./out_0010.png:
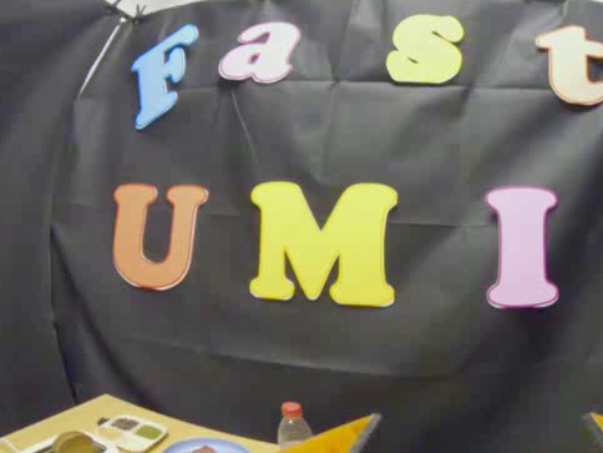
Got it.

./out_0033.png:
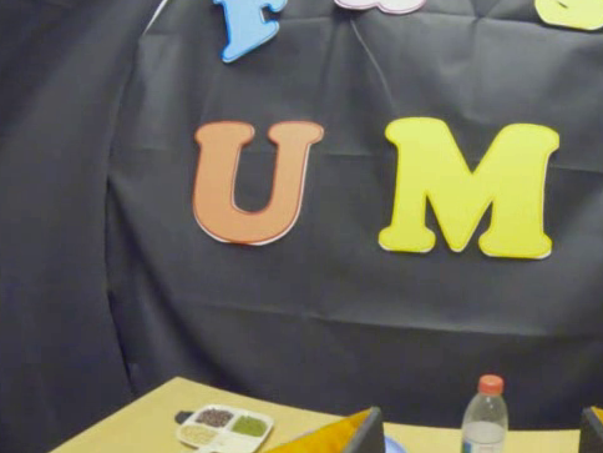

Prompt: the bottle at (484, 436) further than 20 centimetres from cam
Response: yes

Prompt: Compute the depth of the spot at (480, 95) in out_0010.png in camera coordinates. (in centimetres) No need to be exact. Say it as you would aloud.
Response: eighty-six centimetres

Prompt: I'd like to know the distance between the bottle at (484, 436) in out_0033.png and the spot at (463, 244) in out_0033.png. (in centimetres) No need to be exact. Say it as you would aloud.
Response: forty-six centimetres

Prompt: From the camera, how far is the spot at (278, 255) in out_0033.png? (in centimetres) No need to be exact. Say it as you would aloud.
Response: ninety-one centimetres

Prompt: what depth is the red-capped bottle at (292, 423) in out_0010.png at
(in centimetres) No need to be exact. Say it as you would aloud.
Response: fifty-nine centimetres

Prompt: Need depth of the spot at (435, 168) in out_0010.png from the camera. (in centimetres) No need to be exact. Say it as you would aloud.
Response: eighty-nine centimetres

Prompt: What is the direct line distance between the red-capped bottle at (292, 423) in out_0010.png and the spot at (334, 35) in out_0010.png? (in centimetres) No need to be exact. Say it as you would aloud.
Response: one hundred four centimetres

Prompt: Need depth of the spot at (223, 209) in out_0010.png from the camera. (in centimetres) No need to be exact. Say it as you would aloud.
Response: one hundred five centimetres

